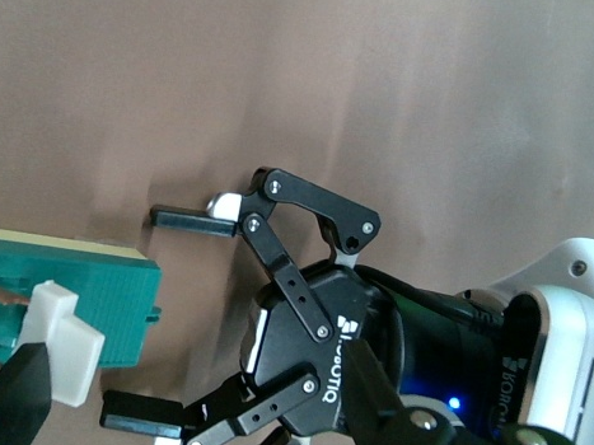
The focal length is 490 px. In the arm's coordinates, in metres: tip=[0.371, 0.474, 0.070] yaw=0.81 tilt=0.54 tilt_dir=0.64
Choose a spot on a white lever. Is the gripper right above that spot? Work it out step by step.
White lever: at (68, 343)
Where the gripper would land: (146, 298)
Gap right in the image ≈ -0.040 m
Gap up in the image ≈ 0.013 m, after correcting for the viewing angle (in raw pixels, the point is below the landing spot)
Image right, in the arm's axes = (cos(yaw), sin(yaw)) = (cos(0.81), sin(0.81)) = (0.689, 0.724)
Image up, in the arm's axes = (-sin(yaw), cos(yaw)) = (-0.724, 0.689)
Move = gap right × image right + gap up × image up = -0.040 × (0.689, 0.724) + 0.013 × (-0.724, 0.689) = (-0.037, -0.020) m
Target = tip + move = (0.371, 0.474) + (-0.037, -0.020) = (0.334, 0.454) m
Length of the move = √((-0.037)² + (-0.020)²) = 0.042 m
Lined up (within 0.02 m)? 0.042 ≥ 0.02, so no
